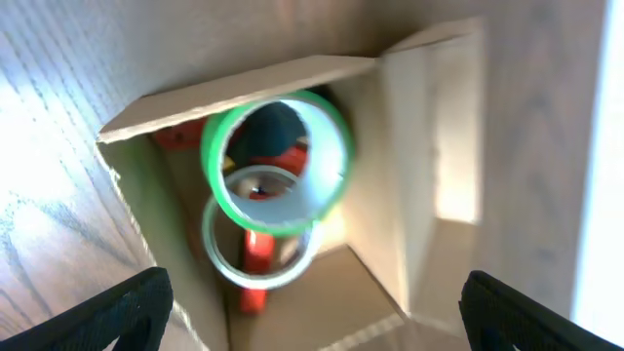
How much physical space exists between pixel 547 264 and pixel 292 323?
556 millimetres

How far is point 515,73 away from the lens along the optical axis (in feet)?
1.170

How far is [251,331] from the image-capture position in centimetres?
25.2

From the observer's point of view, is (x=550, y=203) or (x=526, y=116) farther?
(x=550, y=203)

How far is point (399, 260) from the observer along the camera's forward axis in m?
0.236

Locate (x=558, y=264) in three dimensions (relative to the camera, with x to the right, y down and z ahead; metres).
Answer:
(0.449, 0.164, 0.577)

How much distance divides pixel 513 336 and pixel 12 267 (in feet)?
1.070

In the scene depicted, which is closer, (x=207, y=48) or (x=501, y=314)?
(x=501, y=314)

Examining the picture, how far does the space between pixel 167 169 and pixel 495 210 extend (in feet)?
1.415

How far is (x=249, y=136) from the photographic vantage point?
246 mm

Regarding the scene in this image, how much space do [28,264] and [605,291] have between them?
75.5 cm

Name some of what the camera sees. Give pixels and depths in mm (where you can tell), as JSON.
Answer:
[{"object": "green tape roll", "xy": [278, 160], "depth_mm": 259}, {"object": "clear tape roll", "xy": [259, 234]}]

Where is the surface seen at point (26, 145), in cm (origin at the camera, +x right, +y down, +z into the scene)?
(-19.5, -2.0, 21.2)

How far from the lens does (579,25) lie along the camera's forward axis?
1.184 feet

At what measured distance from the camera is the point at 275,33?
0.789ft

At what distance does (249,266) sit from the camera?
25.5 cm

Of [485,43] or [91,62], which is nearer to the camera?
[91,62]

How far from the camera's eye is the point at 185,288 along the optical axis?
0.194m
